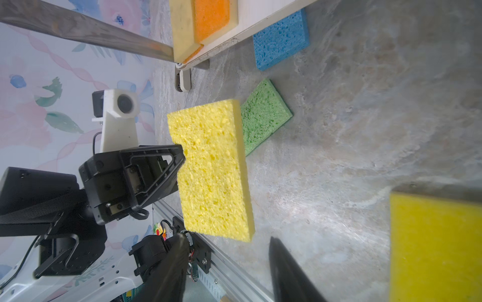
closer object to fingertips the tan-yellow sponge located at x=206, y=127 vs the yellow sponge located at x=186, y=47: the tan-yellow sponge
gap fingertips the blue sponge located at x=283, y=38: 24.8 centimetres
